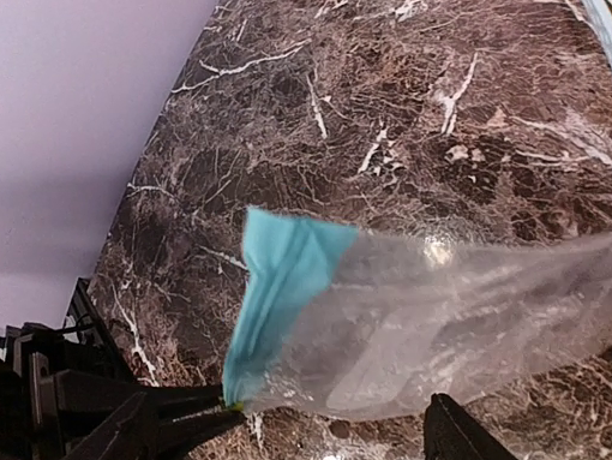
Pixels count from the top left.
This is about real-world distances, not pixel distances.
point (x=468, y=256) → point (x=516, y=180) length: 5.6 cm.
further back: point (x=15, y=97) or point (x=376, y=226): Point (x=15, y=97).
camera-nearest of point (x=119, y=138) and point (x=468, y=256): Point (x=468, y=256).
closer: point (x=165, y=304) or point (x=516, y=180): Point (x=516, y=180).
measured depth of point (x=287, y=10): 45.0 cm.
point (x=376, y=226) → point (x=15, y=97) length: 54.1 cm.
